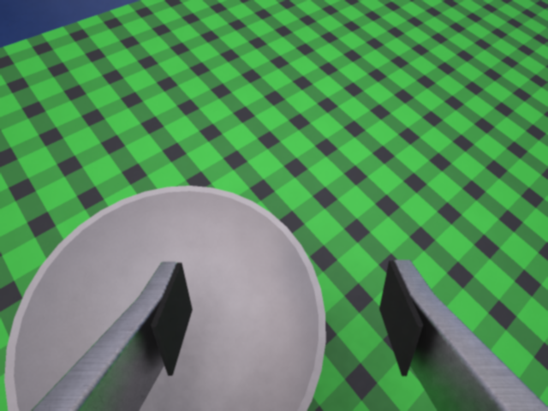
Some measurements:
Prompt: distance from camera to the bowl at (x=231, y=291) in cm?
Response: Roughly 16.0cm.

Prompt: closest to cam between the spot at (x=87, y=154) and the spot at (x=128, y=199)?
Response: The spot at (x=128, y=199).

Prompt: How far is the spot at (x=205, y=292) from me, looking through this camera in cm?
Response: Roughly 15.9cm.

Prompt: Which is more close to camera, the spot at (x=491, y=242) or the spot at (x=398, y=340)?
Response: The spot at (x=398, y=340).

Prompt: Which object lies further away from the lens, the spot at (x=425, y=267) or the spot at (x=16, y=92)?
Response: The spot at (x=16, y=92).

